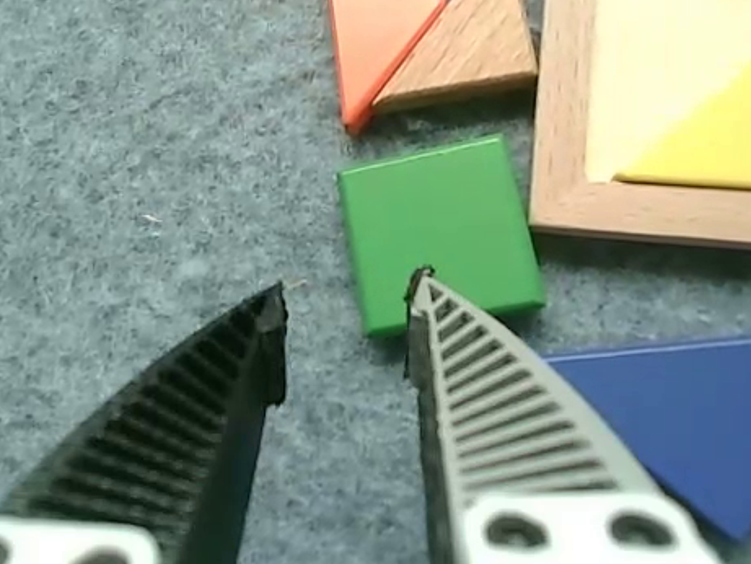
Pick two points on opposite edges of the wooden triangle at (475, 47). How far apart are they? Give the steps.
Physical size ≈ 2.3 cm
Edge pixels: (436, 18), (525, 85)
Size in pixels = √((525 - 436)² + (85 - 18)²) = 111 px
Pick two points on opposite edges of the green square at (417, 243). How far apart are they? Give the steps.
Physical size ≈ 3.5 cm
Edge pixels: (350, 259), (525, 219)
Size in pixels = √((525 - 350)² + (259 - 219)²) = 180 px
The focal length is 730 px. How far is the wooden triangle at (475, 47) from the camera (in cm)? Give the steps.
Depth = focal length · physical size / size in pixels = 730 · 2.3 / 111 = 15.1 cm
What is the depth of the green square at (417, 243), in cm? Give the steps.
Depth = focal length · physical size / size in pixels = 730 · 3.5 / 180 = 14.2 cm
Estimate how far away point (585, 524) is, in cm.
7.2
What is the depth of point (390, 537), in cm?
14.3
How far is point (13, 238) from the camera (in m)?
0.18
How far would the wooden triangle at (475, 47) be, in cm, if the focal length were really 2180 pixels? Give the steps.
Depth = focal length · physical size / size in pixels = 2180 · 2.3 / 111 = 45.2 cm
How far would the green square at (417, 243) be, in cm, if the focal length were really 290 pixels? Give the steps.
Depth = focal length · physical size / size in pixels = 290 · 3.5 / 180 = 5.6 cm
